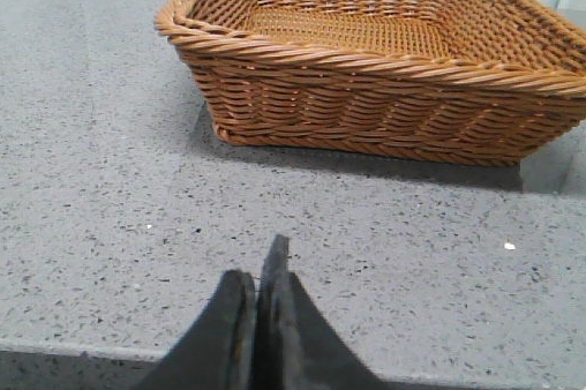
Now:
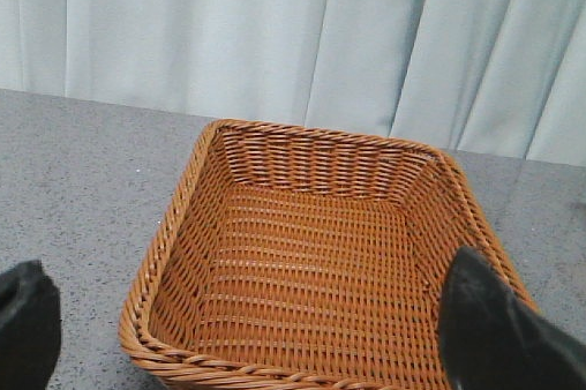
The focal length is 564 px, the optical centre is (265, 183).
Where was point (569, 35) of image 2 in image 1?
out of view
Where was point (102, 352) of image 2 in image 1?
[135, 104]
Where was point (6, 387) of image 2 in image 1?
on the gripper
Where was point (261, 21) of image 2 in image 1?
out of view
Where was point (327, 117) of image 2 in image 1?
out of view
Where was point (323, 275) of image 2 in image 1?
hidden
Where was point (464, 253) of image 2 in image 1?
on the gripper
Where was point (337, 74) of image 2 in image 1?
out of view
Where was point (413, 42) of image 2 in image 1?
out of view
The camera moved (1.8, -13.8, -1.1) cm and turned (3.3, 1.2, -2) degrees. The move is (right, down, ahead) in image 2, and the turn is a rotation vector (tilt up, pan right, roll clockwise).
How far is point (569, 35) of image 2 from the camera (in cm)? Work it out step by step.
Match in image 1: out of view, so can't triangulate
Depth ~ 69.9 cm
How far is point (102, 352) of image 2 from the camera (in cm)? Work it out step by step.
Match in image 1: (135, 104)
Lens distortion: small
With the camera's turn undone = (135, 104) rotated by (-3.3, -1.2, 2) degrees = (126, 132)
Parallax in y = 132 - 352 = -220 px
Pixels from centre = 132 - 183 = -51 px
Depth = (focal length * move down - pixels from centre * move ahead) / parallax = (564 * (-13.8) - (-51) * (-1.1)) / (-220) = (-7783.2 - 56.1) / (-220) = -7839.3 / (-220) = 35.6 cm
